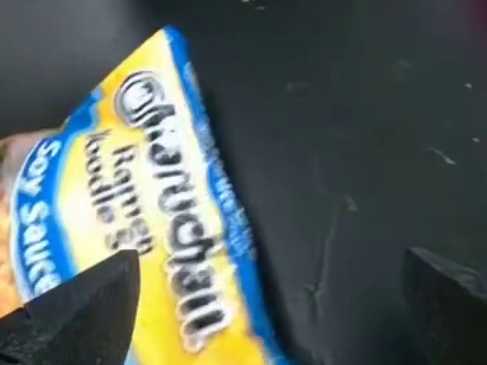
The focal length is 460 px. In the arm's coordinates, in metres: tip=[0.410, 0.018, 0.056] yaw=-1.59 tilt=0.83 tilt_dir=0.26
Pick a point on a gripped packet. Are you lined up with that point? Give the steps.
Gripped packet: pixel (103, 185)
Going straight down, the gripper lands at: (315, 316)
Gap right in the picture ~ -0.060 m
Gap up in the picture ~ 0.037 m
Picture right, in the arm's axes = (cos(yaw), sin(yaw)) = (cos(-1.59), sin(-1.59)) = (-0.019, -1.000)
Picture up, in the arm's axes = (-sin(yaw), cos(yaw)) = (1.000, -0.019)
Move = gap right * picture right + gap up * picture up = -0.060 * (-0.019, -1.000) + 0.037 * (1.000, -0.019) = (0.038, 0.059) m
New position = tip + move = (0.410, 0.018) + (0.038, 0.059) = (0.448, 0.077) m
Distance to move = sqrt(0.038**2 + 0.059**2) = 0.070 m
Lined up (within 0.02 m)? 0.070 >= 0.02, so no
